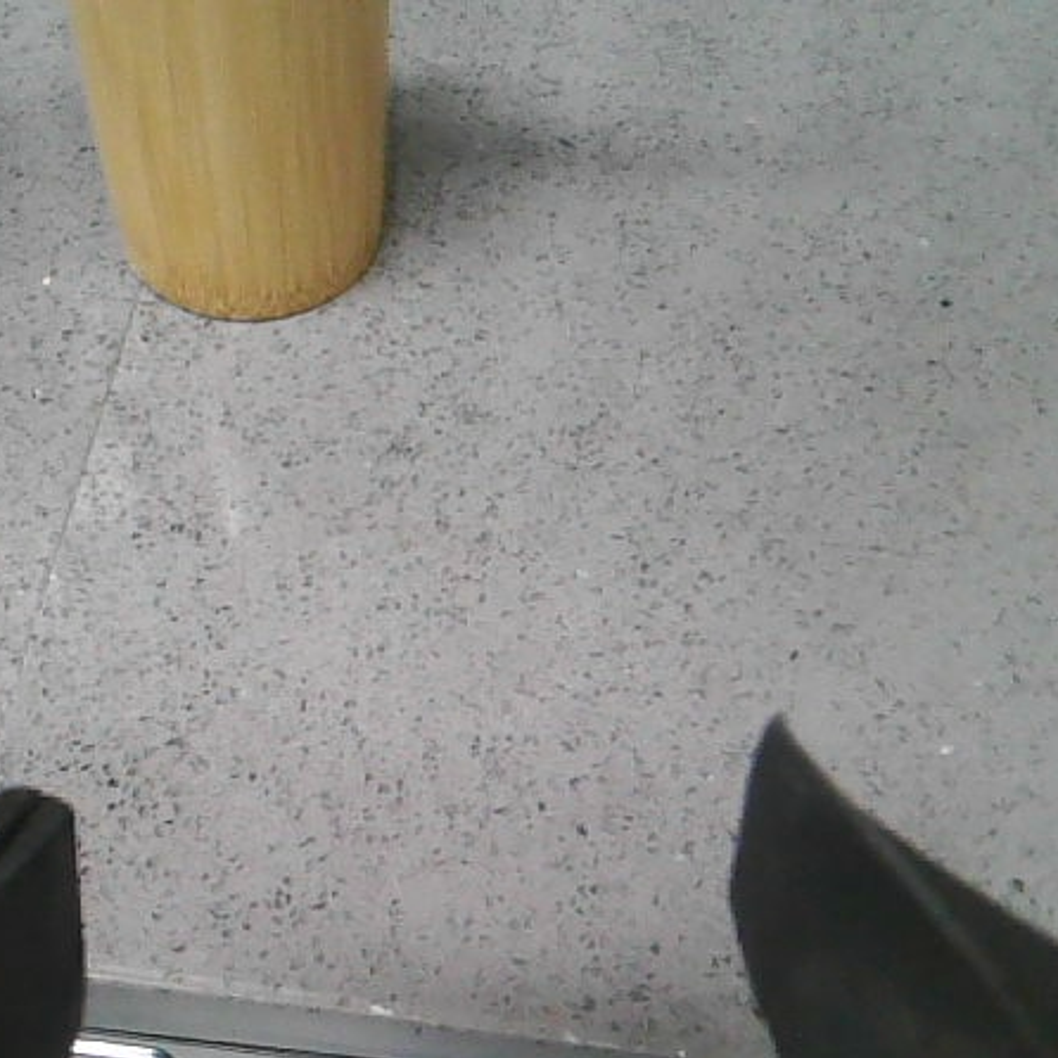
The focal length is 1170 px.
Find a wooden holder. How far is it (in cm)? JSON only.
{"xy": [233, 107], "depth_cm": 27.8}
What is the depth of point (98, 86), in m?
0.291
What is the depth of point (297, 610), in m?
0.294
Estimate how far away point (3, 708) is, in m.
0.280
